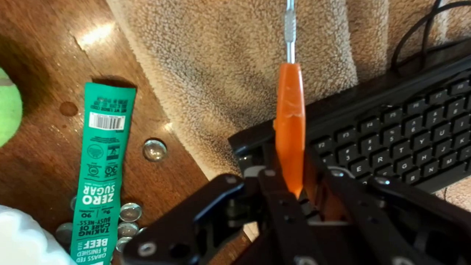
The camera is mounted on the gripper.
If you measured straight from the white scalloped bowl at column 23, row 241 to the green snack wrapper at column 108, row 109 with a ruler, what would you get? About 10.4 cm.
